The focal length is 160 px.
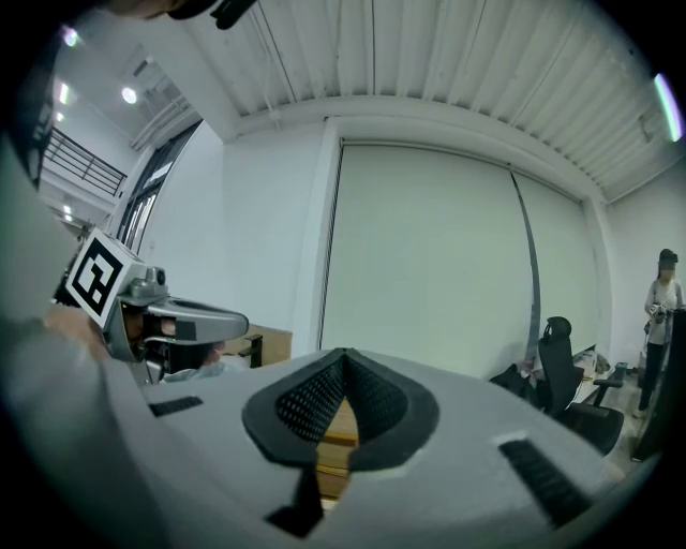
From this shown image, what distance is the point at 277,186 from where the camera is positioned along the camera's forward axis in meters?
1.08

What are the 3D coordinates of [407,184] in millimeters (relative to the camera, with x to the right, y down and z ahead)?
(499, -678, 1158)

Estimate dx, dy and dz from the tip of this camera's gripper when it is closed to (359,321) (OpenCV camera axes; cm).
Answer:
(9.8, 27.4, 88.9)

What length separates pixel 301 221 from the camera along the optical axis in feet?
3.28

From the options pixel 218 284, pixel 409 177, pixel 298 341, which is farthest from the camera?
pixel 409 177

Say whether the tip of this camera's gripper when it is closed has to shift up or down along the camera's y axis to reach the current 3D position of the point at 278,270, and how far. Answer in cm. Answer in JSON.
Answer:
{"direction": "up", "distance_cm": 4.7}

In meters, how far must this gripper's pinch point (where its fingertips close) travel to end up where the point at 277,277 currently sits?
0.93

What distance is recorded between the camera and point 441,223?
1081 mm

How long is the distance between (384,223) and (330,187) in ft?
1.53

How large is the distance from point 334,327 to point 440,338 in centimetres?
70.4

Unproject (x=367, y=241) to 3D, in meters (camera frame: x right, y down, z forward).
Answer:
(0.150, -0.192, 1.093)

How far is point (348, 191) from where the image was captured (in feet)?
3.88

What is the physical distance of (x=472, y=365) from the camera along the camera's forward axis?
88.1cm

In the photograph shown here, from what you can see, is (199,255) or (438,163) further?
(438,163)

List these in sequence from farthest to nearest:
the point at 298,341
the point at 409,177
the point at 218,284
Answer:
1. the point at 409,177
2. the point at 218,284
3. the point at 298,341

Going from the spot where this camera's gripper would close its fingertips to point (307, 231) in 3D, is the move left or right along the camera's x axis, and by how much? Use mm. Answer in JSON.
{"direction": "left", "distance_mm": 221}

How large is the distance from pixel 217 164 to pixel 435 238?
2.16 m

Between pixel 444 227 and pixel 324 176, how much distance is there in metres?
0.94

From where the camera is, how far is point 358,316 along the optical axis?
3.284 ft

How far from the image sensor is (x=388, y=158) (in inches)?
48.13

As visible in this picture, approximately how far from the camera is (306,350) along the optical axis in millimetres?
802

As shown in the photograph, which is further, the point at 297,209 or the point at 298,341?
the point at 297,209

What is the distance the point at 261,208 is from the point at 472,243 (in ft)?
5.23

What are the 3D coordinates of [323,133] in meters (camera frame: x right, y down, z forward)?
(-0.193, -1.188, 1.156)

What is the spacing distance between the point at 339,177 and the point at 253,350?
1.34m

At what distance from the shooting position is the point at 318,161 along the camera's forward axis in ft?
3.41
